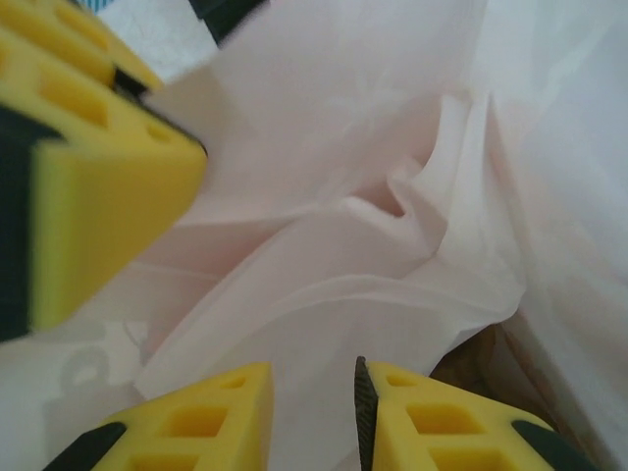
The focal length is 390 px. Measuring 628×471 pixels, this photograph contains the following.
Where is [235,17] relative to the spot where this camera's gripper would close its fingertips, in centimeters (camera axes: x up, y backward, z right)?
(24.9, -28.0, -7.3)

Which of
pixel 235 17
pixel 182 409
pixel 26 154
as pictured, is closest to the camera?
pixel 26 154

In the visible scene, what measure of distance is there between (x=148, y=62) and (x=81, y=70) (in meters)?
0.393

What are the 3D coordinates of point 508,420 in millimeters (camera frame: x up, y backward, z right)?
(-30, -63, 33)

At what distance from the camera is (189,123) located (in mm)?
70

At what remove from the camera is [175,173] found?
0.066 metres

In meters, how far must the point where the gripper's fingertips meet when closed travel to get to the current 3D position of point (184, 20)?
0.433

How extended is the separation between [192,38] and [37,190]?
41.7 cm

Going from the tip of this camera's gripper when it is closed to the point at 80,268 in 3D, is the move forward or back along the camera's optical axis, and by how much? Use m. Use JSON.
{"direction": "back", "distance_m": 0.037}

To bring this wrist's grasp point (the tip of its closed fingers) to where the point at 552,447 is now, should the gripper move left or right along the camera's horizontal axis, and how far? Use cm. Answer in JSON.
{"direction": "right", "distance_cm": 3.4}

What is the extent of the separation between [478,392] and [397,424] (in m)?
0.213

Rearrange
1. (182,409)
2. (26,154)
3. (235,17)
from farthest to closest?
(235,17) > (182,409) > (26,154)

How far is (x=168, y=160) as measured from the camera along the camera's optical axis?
62 millimetres

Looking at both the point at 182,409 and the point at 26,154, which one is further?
the point at 182,409

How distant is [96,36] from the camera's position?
0.079 metres

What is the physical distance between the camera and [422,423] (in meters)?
0.072

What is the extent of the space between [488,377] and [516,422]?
21.0 cm

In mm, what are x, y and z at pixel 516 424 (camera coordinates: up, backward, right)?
(-30, -61, 33)

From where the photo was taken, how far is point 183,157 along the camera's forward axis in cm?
6.6

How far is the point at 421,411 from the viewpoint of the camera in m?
0.071

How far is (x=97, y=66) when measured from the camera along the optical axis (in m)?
0.072

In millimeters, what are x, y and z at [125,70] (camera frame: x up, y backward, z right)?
(33, -75, -36)

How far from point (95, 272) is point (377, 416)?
5.2 cm

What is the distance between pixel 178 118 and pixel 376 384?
63 mm

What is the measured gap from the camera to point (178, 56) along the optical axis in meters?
0.399

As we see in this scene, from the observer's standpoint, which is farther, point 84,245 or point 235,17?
point 235,17
